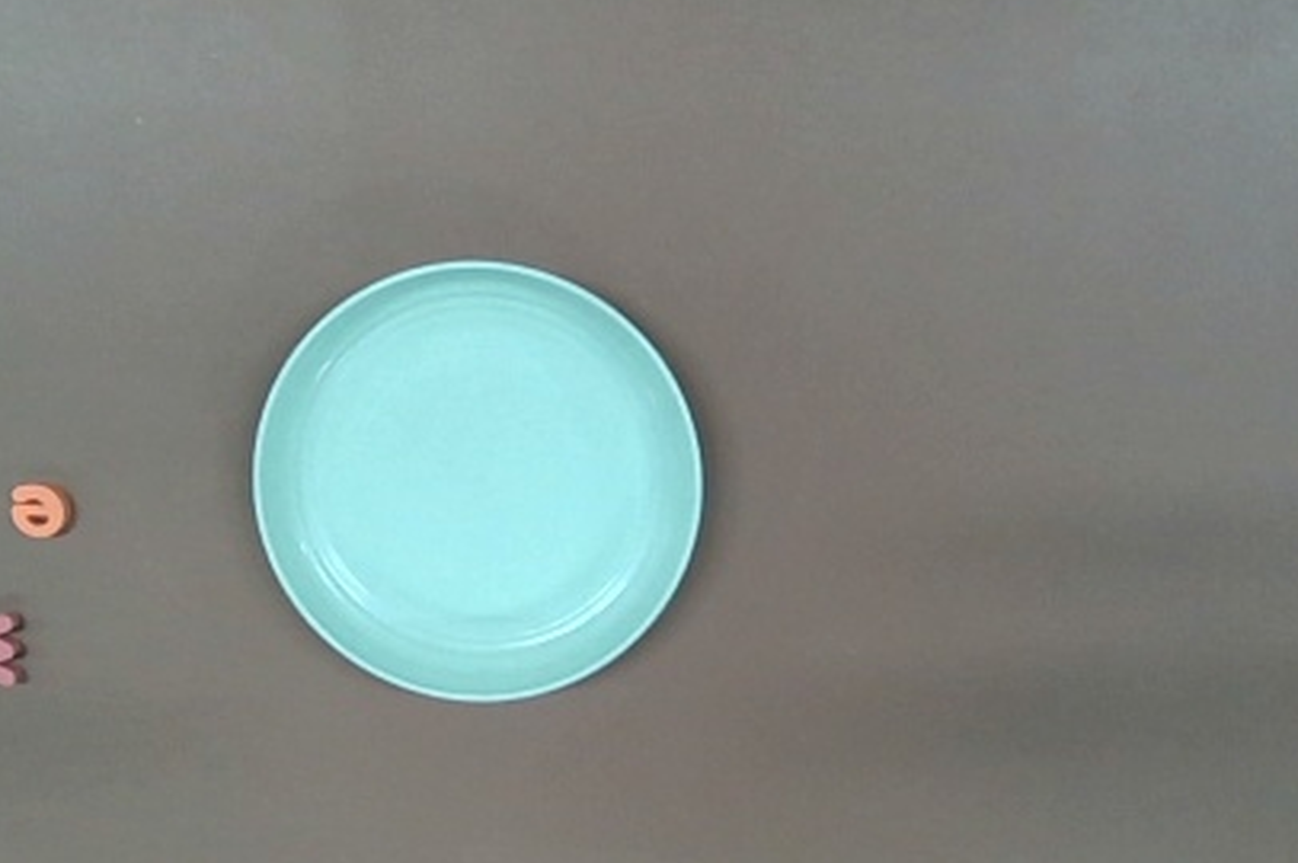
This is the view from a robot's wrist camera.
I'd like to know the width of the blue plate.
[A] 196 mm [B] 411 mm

[A] 196 mm

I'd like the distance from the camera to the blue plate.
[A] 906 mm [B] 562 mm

[B] 562 mm

